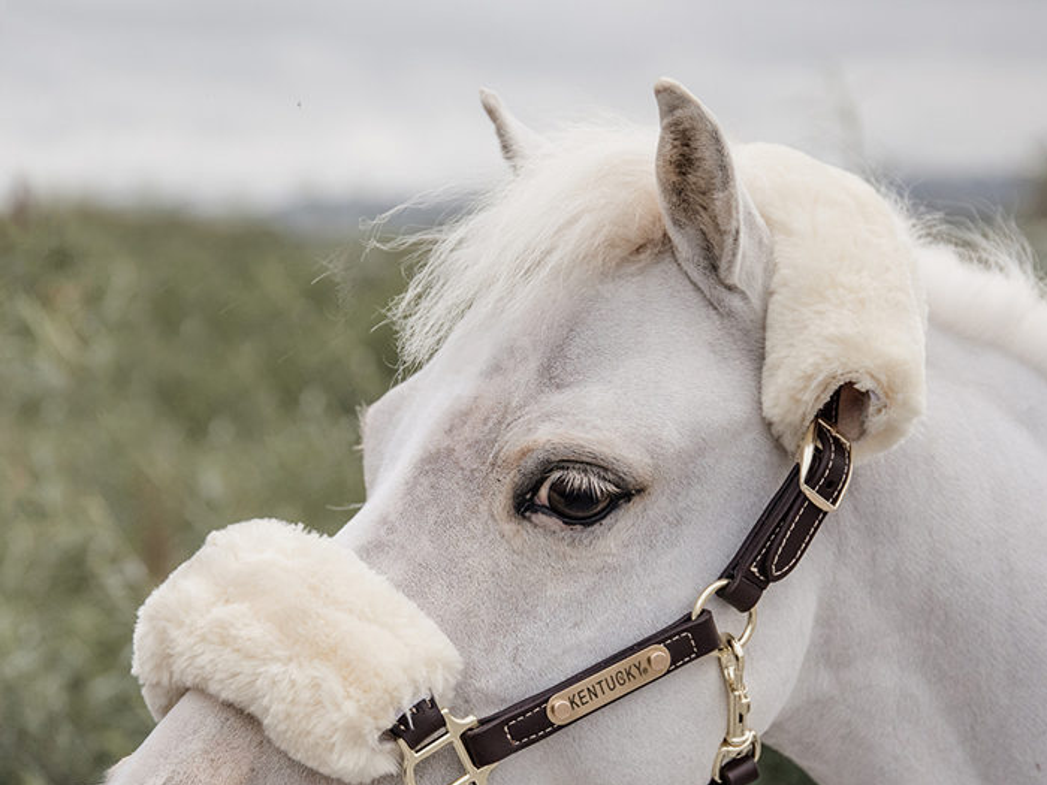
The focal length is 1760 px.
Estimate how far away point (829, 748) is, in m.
0.856
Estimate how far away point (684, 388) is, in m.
0.769
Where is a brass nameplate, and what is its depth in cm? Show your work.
Pixel: (608, 685)
Opposite edges: (549, 715), (667, 654)
Size in pixels = √((667 - 549)² + (715 - 654)²) = 133 px
Actual size ≈ 5.8 cm
Depth = focal length · actual size / size in pixels = 1760 · 5.8 / 133 = 76.8 cm
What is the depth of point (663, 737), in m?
0.789
